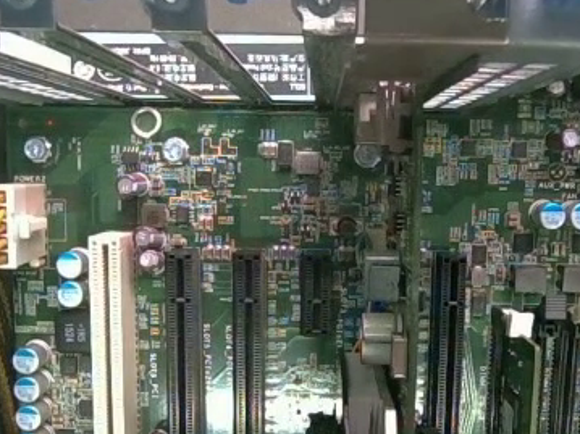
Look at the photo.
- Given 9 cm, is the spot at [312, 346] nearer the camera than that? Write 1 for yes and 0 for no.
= 0
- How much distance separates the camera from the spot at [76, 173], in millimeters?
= 200
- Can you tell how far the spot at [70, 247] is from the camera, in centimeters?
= 20.2
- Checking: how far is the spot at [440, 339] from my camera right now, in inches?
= 7.7
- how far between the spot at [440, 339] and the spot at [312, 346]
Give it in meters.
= 0.040
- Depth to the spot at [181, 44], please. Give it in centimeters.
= 10.2
